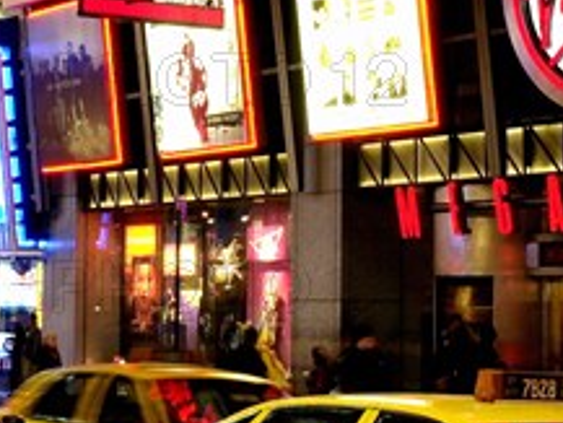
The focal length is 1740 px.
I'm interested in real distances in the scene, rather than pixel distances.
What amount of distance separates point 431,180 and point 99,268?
907 cm

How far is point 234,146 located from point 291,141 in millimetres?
997

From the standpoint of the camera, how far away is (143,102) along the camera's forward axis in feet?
90.4

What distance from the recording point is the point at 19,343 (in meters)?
31.8

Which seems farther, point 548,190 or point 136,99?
point 136,99

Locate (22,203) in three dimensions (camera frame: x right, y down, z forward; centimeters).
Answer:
(-461, -14, 3107)

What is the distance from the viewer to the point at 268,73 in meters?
25.5

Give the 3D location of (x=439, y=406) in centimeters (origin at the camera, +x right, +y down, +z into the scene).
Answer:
(70, 86, 773)

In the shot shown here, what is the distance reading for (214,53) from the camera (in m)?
25.9

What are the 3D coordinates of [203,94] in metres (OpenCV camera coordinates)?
(-1.17, -1.76, 26.31)

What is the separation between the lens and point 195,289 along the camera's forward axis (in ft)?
96.0

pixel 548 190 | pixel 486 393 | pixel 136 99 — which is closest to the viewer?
pixel 486 393

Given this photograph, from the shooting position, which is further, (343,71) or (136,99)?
(136,99)

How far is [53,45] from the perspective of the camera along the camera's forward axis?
2942 centimetres

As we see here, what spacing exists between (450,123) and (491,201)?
181 cm

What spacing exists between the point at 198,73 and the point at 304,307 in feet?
12.9

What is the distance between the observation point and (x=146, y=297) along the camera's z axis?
99.9 ft

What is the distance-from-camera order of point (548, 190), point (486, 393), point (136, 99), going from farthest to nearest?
1. point (136, 99)
2. point (548, 190)
3. point (486, 393)

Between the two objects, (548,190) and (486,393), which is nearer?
(486,393)

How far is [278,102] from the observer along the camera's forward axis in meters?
25.8

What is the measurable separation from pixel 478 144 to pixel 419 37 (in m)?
1.80

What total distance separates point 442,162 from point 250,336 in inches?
168

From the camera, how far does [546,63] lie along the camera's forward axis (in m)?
20.5
